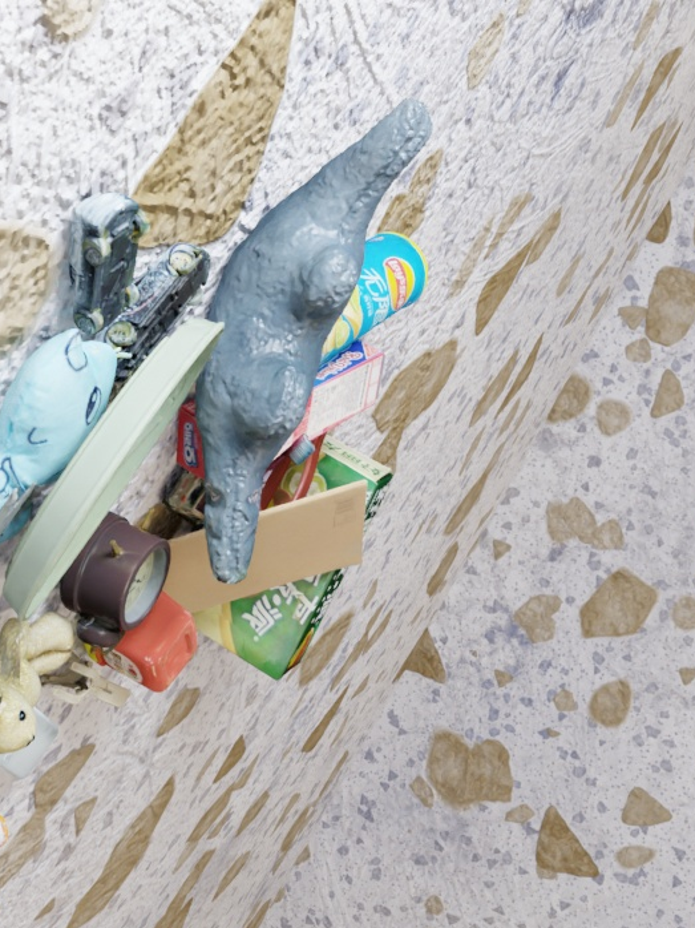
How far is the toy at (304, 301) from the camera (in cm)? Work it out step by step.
Edge pixels: (414, 99), (215, 576)
Real size ≈ 36.8 cm
Size in the image = √((414 - 215)² + (576 - 99)²) = 517 px
Focal length ≈ 1220 px
Depth = focal length · real size / size in the image = 1220 · 36.8 / 517 = 86.8 cm
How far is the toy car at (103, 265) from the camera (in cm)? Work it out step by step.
Edge pixels: (105, 193), (95, 336)
Real size ≈ 8.3 cm
Size in the image = √((105 - 95)² + (336 - 193)²) = 143 px
Depth = focal length · real size / size in the image = 1220 · 8.3 / 143 = 70.8 cm
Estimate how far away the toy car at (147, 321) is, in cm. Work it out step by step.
Edge pixels: (207, 252), (115, 378)
Real size ≈ 10.0 cm
Size in the image = √((207 - 115)² + (378 - 252)²) = 156 px
Depth = focal length · real size / size in the image = 1220 · 10.0 / 156 = 78.2 cm
